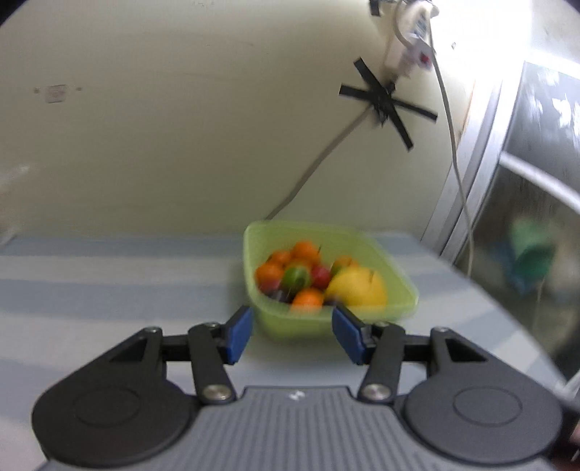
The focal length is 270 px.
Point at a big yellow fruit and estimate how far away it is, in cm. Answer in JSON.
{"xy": [357, 288], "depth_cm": 24.8}
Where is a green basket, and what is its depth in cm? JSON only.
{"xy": [399, 279], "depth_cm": 29.0}
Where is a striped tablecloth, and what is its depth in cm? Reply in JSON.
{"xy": [109, 290], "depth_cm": 24.6}
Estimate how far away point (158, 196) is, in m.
0.350
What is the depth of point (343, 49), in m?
0.323
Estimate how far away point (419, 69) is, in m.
0.377
